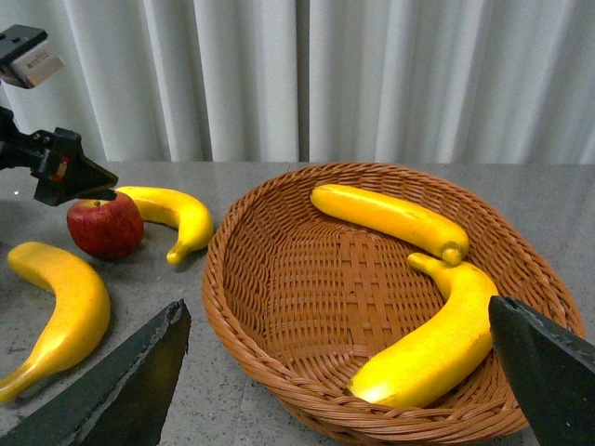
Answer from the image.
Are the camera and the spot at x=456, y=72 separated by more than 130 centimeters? no
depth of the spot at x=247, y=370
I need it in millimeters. 196 millimeters
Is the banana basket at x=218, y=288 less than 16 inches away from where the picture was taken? yes
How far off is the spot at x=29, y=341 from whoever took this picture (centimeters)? 29.9 centimeters
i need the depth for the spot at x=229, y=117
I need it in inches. 24.8 inches
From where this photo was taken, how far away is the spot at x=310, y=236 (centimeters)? 41.0 centimeters
